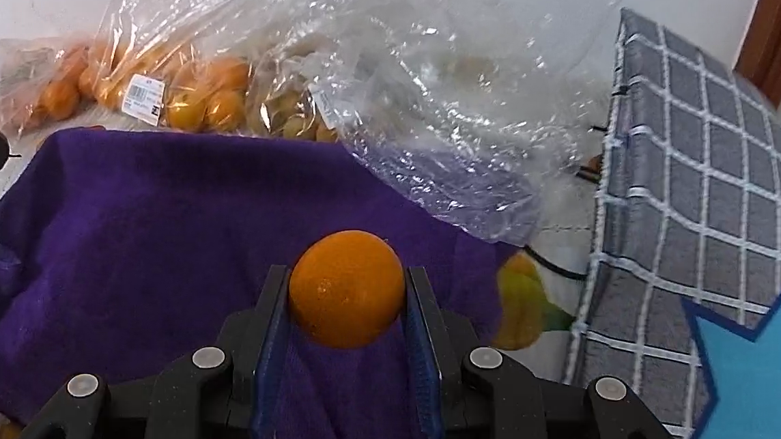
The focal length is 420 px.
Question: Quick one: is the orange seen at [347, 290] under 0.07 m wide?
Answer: yes

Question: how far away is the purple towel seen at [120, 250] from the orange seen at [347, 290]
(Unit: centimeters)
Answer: 21.3 cm

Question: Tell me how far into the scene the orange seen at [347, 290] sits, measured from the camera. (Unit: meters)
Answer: 0.100 m

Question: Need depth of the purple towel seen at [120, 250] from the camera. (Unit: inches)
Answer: 9.8 in

